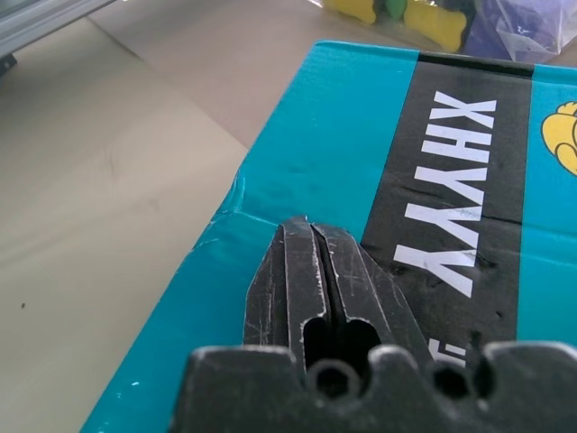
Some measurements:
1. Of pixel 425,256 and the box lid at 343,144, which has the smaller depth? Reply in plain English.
Pixel 425,256 is the nearer one.
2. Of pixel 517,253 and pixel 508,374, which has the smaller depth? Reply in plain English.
Pixel 508,374 is the nearer one.
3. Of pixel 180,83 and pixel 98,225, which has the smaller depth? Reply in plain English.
Pixel 98,225 is the nearer one.
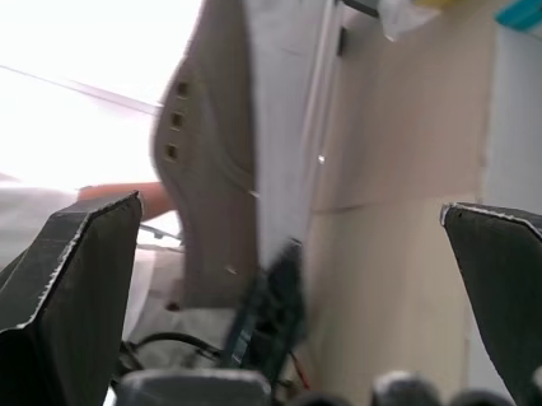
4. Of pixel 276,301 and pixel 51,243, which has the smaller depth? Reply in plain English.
Pixel 51,243 is the nearer one.
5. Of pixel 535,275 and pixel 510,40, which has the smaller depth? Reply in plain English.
Pixel 535,275 is the nearer one.
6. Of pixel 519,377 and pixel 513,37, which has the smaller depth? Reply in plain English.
Pixel 519,377 is the nearer one.
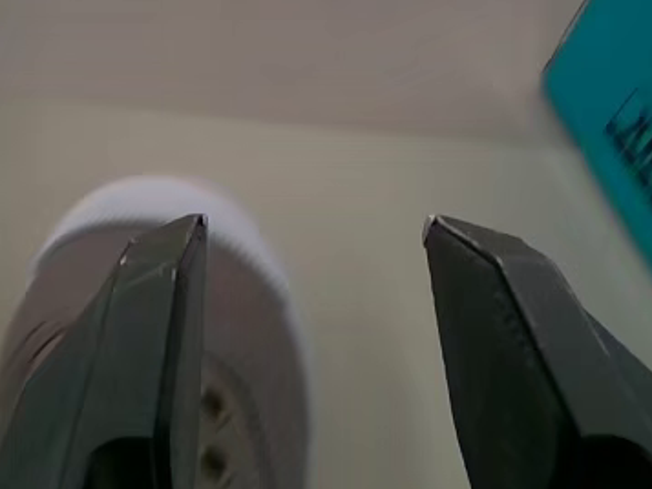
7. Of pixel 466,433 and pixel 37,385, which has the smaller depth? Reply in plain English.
Pixel 37,385 is the nearer one.
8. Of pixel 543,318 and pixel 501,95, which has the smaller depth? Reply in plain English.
Pixel 543,318 is the nearer one.
